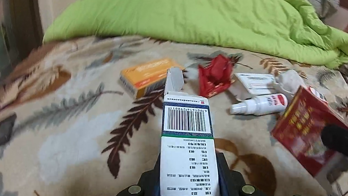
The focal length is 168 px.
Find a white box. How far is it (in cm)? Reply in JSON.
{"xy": [187, 151], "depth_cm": 10.0}
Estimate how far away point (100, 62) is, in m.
0.323
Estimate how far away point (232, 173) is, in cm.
9.2
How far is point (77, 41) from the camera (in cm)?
40.8
